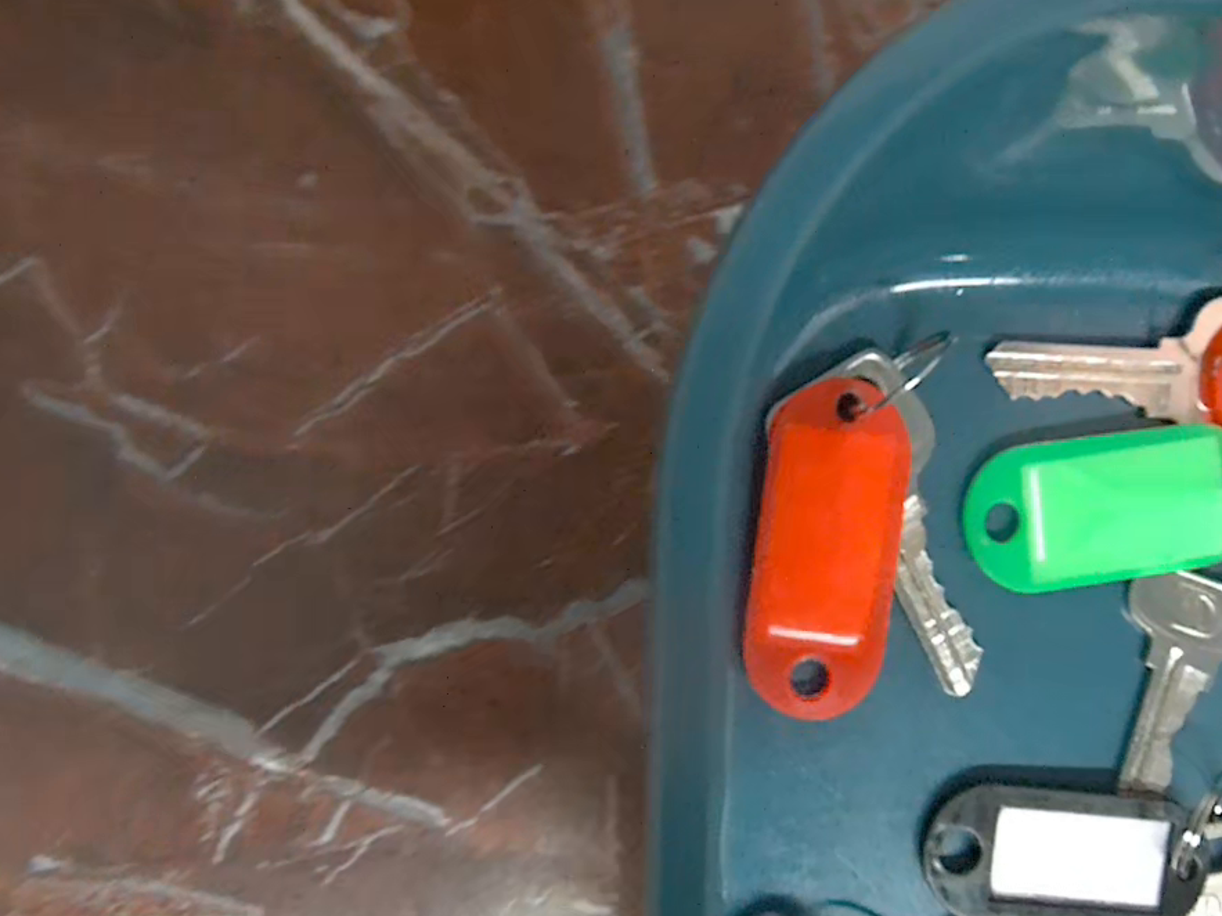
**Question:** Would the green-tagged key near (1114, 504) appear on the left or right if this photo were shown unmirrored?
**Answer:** right

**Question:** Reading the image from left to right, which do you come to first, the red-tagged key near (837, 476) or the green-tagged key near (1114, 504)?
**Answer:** the red-tagged key

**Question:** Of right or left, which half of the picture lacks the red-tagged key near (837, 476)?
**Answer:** left

